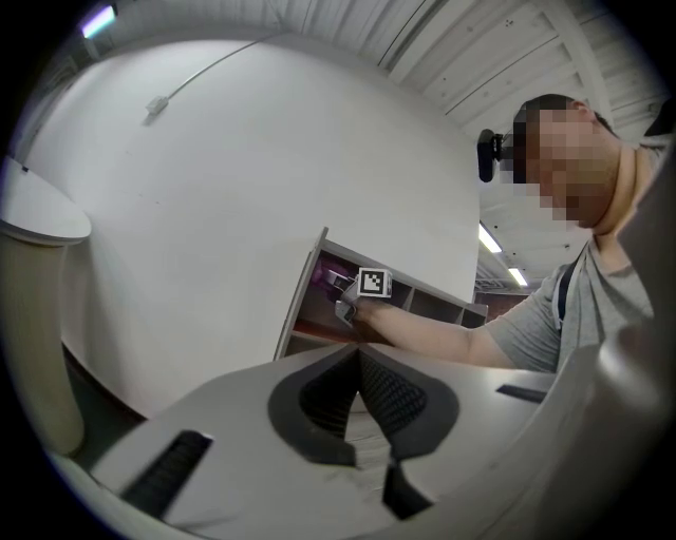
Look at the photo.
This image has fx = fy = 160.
[request] Can you tell how far the spot at pixel x=229, y=174 is from the camera, in cm? A rough figure will do.
[reply] 41
[request] In terms of distance from the camera, does the spot at pixel x=231, y=234 exceed the spot at pixel x=301, y=177? Write 1 for yes and 0 for no.
[reply] 0
[request] between the spot at pixel x=448, y=197 and the spot at pixel x=244, y=214 which is further from camera
[reply] spot at pixel x=448, y=197
[request] So how far is the spot at pixel x=448, y=197 from the spot at pixel x=231, y=167, in cm? A rough figure will do.
[reply] 103
[request] What's the 3D distance the spot at pixel x=231, y=234 to the spot at pixel x=244, y=214, in cm? A rough figure will do.
[reply] 7
[request] What's the distance to the spot at pixel x=231, y=167 from the camera position, in cm? A rough figure will do.
[reply] 41
